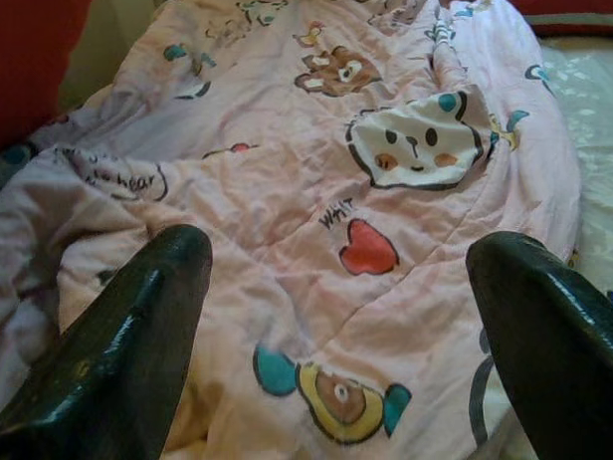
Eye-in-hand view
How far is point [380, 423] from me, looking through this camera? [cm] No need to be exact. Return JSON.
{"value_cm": 32}

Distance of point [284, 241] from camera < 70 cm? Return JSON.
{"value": true}

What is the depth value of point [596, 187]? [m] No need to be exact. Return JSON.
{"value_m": 0.56}

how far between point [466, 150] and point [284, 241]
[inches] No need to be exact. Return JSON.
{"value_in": 12}

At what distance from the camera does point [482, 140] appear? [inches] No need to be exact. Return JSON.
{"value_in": 23}

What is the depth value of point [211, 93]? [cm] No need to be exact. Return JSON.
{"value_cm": 71}

